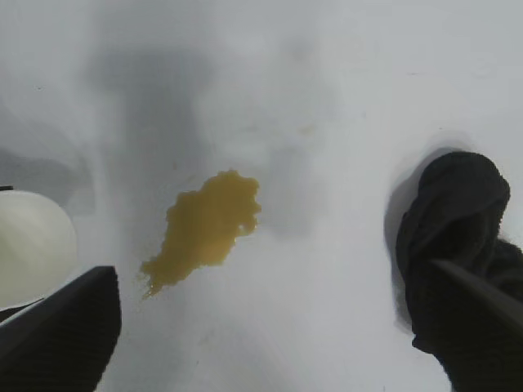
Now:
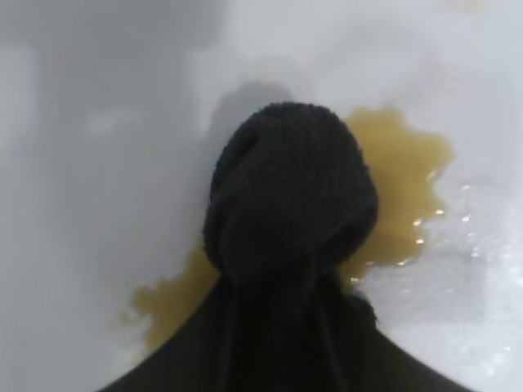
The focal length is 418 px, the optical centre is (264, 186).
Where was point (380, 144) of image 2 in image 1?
[229, 184]
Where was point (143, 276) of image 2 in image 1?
[134, 261]
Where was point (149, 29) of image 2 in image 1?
[127, 147]
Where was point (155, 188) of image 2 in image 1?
[136, 218]
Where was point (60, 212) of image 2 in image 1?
[94, 237]
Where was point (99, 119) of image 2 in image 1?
[108, 190]
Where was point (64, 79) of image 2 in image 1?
[92, 175]
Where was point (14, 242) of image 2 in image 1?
[74, 254]
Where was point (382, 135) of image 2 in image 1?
[229, 179]
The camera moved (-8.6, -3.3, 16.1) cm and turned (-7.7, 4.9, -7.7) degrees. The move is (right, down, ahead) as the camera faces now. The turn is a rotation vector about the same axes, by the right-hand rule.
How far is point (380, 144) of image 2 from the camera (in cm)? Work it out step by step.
In image 1: (229, 184)
Lens distortion: small
Without the rotation = (229, 184) rotated by (7.7, -4.9, 7.7) degrees = (197, 120)
Shift in x = 197 - 380 = -183 px
Pixels from centre = 197 - 264 = -67 px
Depth = (focal length × move right - pixels from centre × move ahead) / shift = (418 × (-8.6) - (-67) × 16.1) / (-183) = (-3594.8 - (-1078.7)) / (-183) = -2516.1 / (-183) = 13.7 cm
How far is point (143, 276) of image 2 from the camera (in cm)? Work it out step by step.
In image 1: (134, 261)
Lens distortion: small
Without the rotation = (134, 261) rotated by (7.7, -4.9, 7.7) degrees = (90, 185)
Shift in y = 185 - 276 = -91 px
Pixels from centre = 185 - 186 = -1 px
Depth = (focal length × move down - pixels from centre × move ahead) / shift = (418 × (-3.3) - (-1) × 16.1) / (-91) = (-1379.4 - (-16.1)) / (-91) = -1363.3 / (-91) = 15.0 cm
